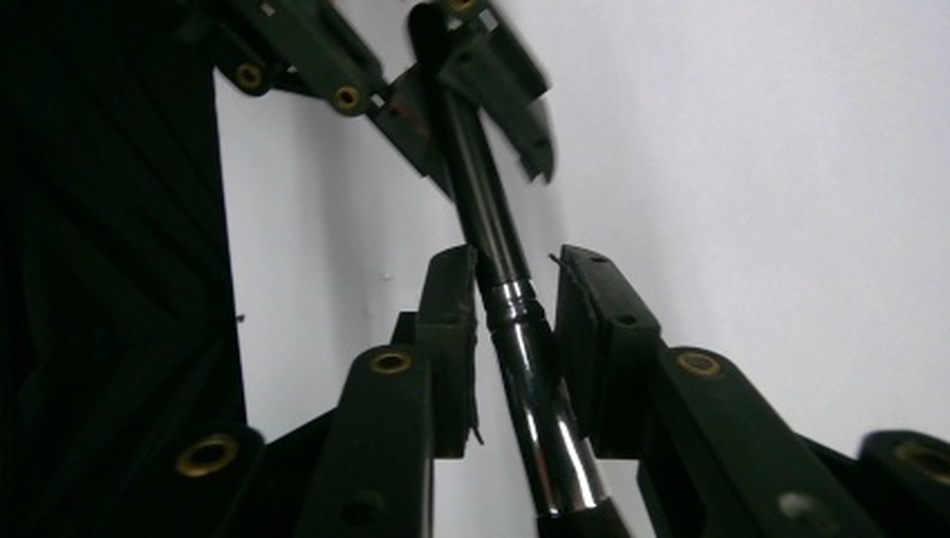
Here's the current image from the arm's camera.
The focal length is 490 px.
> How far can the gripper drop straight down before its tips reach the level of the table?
About 7.2 cm
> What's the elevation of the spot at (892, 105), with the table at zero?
About 0.0 cm
